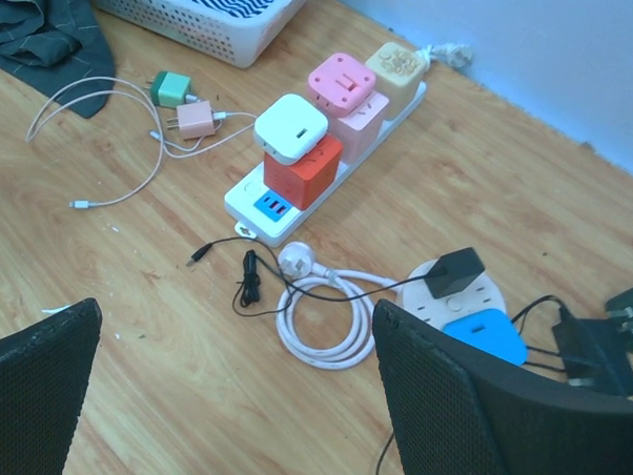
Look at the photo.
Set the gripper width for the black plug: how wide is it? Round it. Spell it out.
two inches
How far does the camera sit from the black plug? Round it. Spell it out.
sixteen inches
